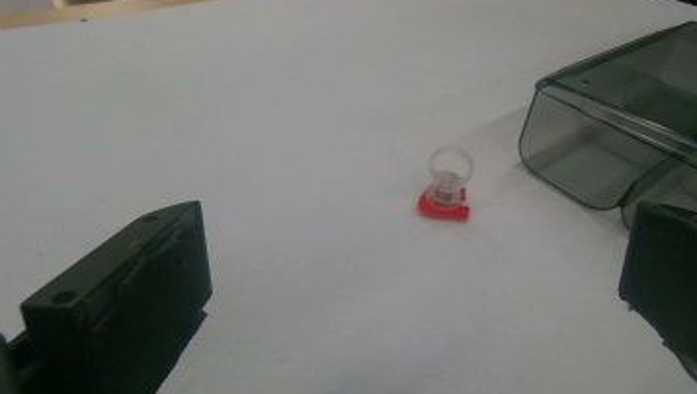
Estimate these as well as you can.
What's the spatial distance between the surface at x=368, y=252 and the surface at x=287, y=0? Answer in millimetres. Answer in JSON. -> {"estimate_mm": 334}
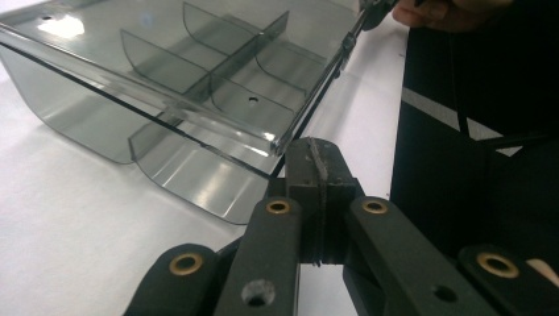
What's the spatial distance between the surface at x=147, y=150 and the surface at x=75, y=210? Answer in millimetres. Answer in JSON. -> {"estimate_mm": 38}
